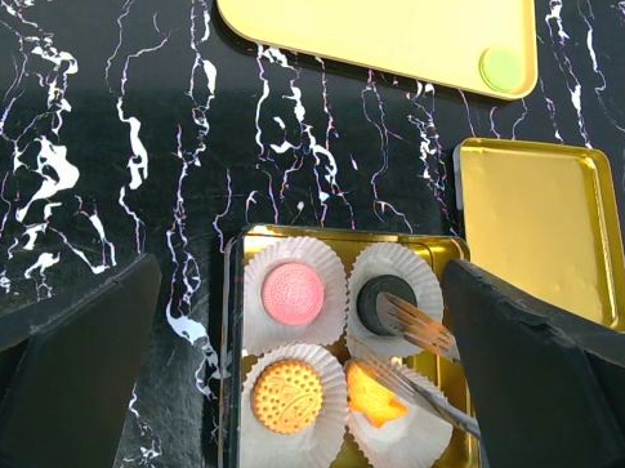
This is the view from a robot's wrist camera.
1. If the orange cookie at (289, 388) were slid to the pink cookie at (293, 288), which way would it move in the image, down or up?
Up
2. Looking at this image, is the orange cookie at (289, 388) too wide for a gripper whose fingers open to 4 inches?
No
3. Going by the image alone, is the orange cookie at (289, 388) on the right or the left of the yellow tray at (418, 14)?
Left
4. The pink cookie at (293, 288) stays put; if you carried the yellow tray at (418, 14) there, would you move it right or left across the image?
Left
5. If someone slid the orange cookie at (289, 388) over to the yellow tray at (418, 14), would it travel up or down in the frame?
Up
